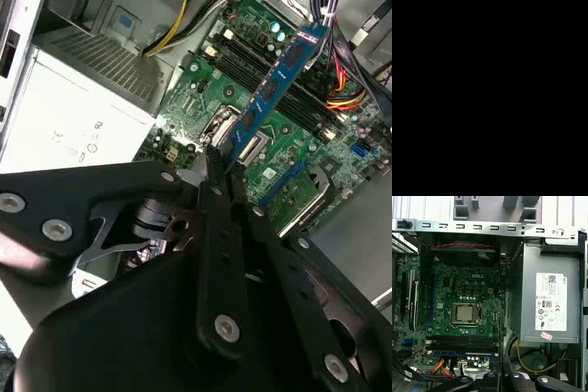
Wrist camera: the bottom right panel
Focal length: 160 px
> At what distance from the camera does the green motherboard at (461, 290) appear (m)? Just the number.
0.358
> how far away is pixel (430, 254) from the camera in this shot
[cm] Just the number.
33.2
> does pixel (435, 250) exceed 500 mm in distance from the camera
No.
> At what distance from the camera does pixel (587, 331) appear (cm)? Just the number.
20.8
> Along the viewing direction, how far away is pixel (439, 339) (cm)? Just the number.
34.7
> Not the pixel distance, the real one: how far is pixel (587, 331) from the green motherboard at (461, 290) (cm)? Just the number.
24.8
